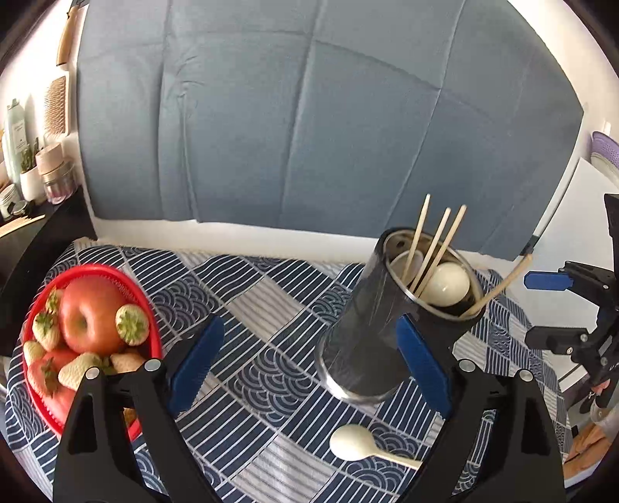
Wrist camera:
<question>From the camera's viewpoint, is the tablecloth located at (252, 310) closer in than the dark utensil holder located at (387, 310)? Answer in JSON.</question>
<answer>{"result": false}</answer>
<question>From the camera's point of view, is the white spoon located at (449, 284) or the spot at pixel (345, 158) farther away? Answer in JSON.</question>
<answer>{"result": "spot at pixel (345, 158)"}</answer>
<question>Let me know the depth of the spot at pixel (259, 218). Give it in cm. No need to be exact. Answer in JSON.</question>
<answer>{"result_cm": 39}</answer>
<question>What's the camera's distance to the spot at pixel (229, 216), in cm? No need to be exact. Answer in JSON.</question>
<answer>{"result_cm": 38}</answer>
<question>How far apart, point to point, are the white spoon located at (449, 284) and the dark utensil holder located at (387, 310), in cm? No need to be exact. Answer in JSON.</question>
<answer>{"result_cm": 8}</answer>
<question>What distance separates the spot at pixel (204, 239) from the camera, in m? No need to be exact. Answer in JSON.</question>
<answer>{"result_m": 0.37}</answer>
